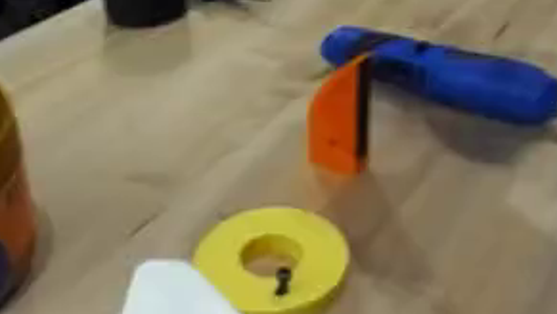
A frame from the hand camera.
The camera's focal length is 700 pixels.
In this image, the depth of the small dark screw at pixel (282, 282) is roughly 0.376 m.
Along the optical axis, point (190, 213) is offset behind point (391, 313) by 0.084 m.
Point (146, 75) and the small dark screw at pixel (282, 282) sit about 0.314 m from each other.
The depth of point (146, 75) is 0.630 m.
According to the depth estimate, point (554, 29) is 0.666 m from the camera.
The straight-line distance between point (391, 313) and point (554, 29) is 0.411 m.
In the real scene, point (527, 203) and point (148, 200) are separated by 0.253 m, point to point.
